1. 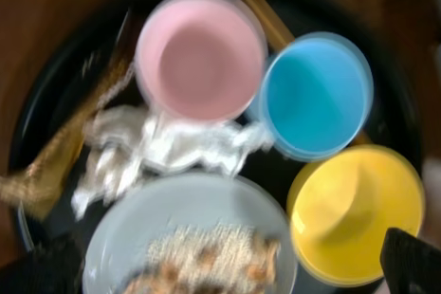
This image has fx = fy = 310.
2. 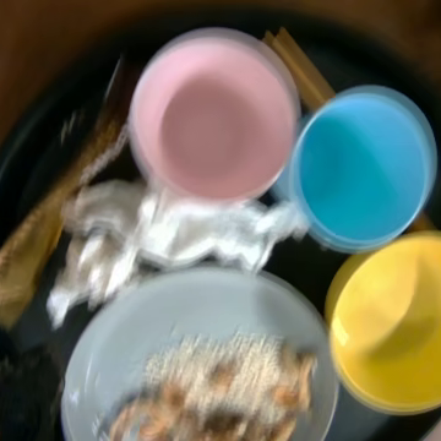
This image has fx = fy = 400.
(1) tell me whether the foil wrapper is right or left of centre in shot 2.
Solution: Left
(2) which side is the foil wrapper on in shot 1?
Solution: Left
